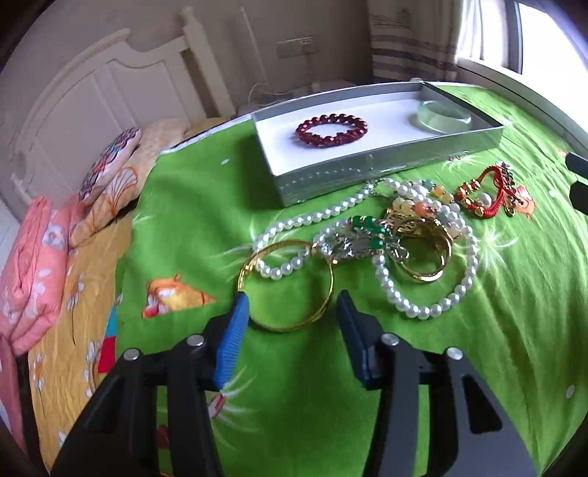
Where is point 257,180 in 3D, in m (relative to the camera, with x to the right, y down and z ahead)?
(-0.035, -0.061, 0.217)

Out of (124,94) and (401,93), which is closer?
(401,93)

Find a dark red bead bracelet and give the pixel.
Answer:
[332,129]

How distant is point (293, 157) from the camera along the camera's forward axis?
0.728 feet

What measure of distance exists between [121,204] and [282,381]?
747mm

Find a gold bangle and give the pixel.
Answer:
[287,284]

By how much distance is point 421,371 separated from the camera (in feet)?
0.198

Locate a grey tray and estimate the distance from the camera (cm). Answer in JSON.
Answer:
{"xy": [368, 161], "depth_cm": 16.5}

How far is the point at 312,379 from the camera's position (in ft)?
0.343

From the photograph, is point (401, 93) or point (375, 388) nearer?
point (375, 388)

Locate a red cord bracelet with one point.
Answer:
(481, 193)

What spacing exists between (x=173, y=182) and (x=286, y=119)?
0.558 feet

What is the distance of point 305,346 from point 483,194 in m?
0.177

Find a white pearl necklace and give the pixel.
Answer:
[390, 283]

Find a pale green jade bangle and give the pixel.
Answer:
(444,115)

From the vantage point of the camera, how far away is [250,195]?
0.671ft

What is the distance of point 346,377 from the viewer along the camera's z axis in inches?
4.00

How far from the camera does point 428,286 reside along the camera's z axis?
118 mm

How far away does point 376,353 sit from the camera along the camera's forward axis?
7.1 centimetres

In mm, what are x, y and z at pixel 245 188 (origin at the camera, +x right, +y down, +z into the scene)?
(-46, -52, 214)

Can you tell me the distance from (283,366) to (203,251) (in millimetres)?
111

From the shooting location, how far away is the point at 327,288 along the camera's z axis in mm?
135
